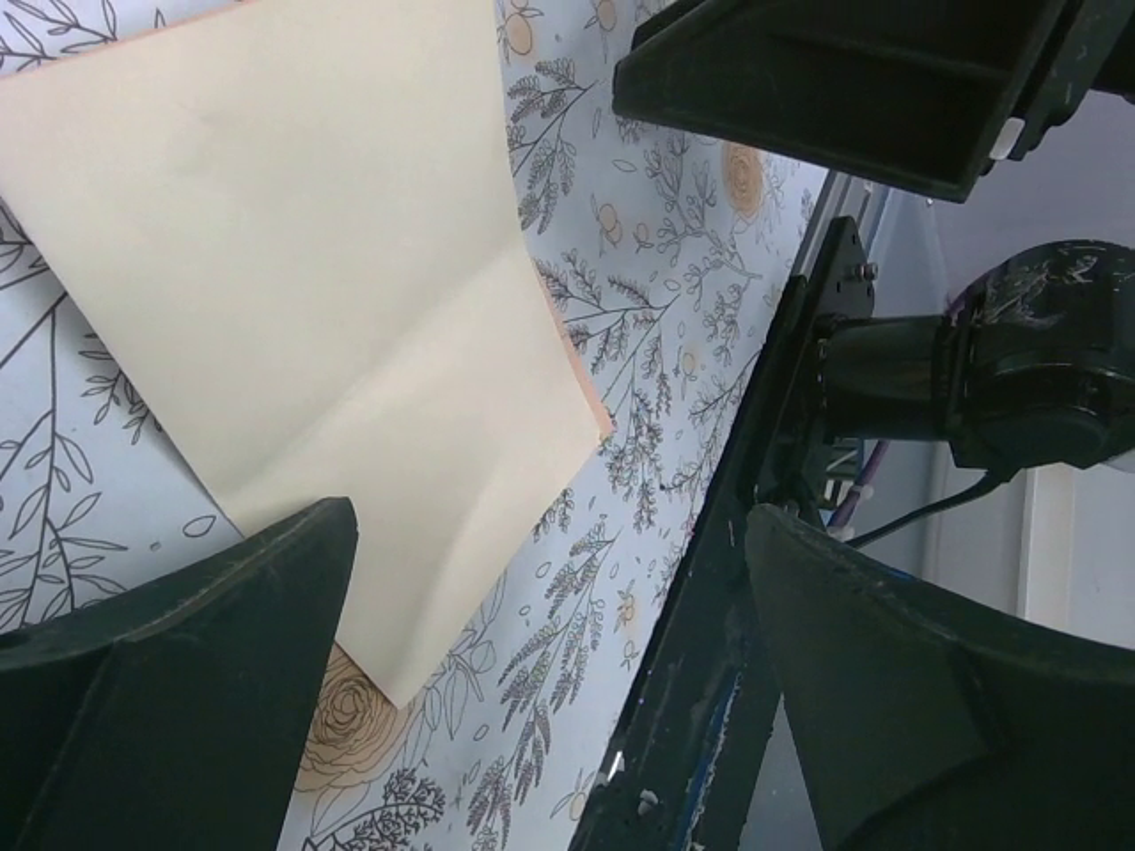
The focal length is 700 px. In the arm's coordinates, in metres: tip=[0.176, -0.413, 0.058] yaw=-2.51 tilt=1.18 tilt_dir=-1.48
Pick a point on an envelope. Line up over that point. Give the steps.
Envelope: at (261, 187)
Where the gripper would land: (430, 507)
Gap right in the image ≈ -0.047 m
Gap up in the image ≈ 0.066 m
Image right, in the arm's axes = (cos(yaw), sin(yaw)) = (cos(-2.51), sin(-2.51)) = (-0.807, -0.590)
Image up, in the arm's axes = (-sin(yaw), cos(yaw)) = (0.590, -0.807)
Move = gap right × image right + gap up × image up = -0.047 × (-0.807, -0.590) + 0.066 × (0.590, -0.807) = (0.077, -0.026) m
New position = tip + move = (0.176, -0.413) + (0.077, -0.026) = (0.253, -0.439) m
Distance to move = √(0.077² + (-0.026)²) = 0.081 m
Lined up already (within 0.02 m)? 0.081 ≥ 0.02, so no
